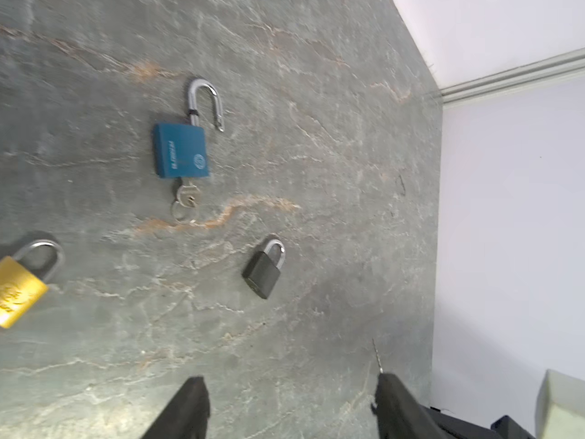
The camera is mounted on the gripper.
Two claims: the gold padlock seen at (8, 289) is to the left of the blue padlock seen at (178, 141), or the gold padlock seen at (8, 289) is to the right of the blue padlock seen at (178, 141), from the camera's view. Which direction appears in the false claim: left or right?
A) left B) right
B
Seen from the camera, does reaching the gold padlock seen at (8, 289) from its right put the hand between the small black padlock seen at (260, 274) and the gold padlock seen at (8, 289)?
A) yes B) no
A
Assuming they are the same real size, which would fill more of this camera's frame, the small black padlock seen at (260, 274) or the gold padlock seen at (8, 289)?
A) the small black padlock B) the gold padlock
B
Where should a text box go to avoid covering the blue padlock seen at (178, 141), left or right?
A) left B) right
B
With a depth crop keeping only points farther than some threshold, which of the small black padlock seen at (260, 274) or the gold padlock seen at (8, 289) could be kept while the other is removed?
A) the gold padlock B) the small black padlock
B
